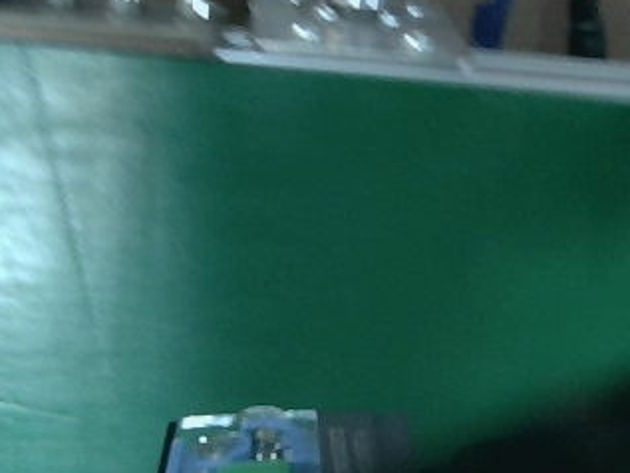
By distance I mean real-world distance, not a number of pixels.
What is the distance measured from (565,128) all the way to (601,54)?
0.074 metres

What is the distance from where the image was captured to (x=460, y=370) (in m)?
0.230

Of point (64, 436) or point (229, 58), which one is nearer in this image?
point (229, 58)

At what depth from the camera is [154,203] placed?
0.207 meters

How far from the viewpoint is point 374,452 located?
0.169m

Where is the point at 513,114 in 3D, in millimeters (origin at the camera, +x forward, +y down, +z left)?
(199, -27, -43)

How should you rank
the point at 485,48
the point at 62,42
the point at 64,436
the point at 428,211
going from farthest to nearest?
the point at 485,48, the point at 64,436, the point at 428,211, the point at 62,42

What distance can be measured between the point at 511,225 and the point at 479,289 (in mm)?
18

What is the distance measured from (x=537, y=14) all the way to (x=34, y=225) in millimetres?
151

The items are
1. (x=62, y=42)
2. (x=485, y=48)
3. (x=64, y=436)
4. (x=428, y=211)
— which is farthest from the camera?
(x=485, y=48)

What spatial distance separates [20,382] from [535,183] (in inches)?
5.22

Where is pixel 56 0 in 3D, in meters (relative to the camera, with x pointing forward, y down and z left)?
(0.195, -0.050, 0.055)

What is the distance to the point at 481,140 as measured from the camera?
202 millimetres

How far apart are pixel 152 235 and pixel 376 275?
2.08 inches

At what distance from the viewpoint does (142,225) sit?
0.210 metres

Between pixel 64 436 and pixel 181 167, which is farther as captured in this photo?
pixel 64 436

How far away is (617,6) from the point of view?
0.262m

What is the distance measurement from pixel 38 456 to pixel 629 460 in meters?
0.153

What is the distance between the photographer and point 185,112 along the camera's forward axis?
0.197 m

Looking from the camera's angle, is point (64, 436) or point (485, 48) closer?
point (64, 436)

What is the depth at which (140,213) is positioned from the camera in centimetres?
20.8

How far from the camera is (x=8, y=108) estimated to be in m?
0.196

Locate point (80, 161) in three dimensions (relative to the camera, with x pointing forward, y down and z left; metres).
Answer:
(0.202, -0.016, 0.052)
